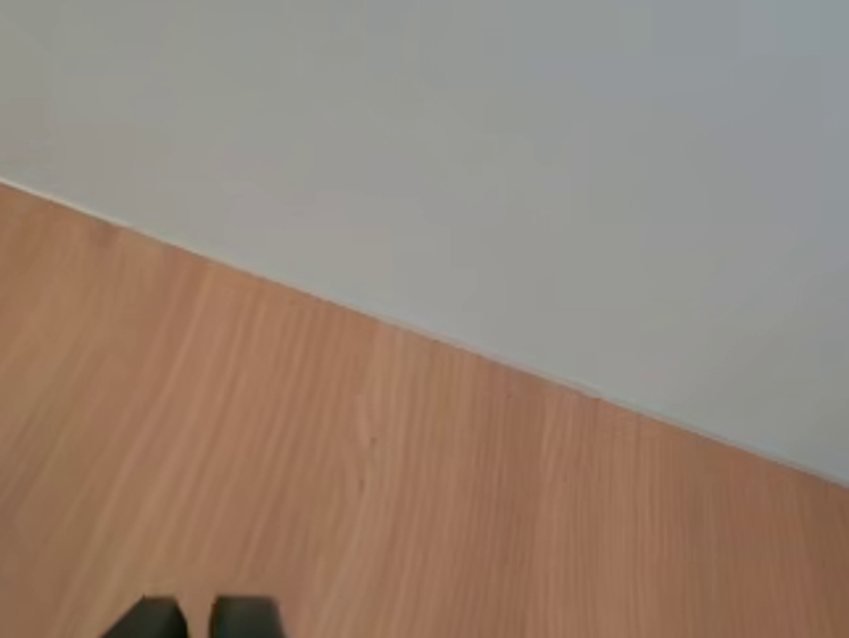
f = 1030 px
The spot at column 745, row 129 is 15 cm above the tabletop.
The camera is 31 cm above the tabletop.
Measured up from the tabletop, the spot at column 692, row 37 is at 17 cm.
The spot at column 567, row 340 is 2 cm above the tabletop.
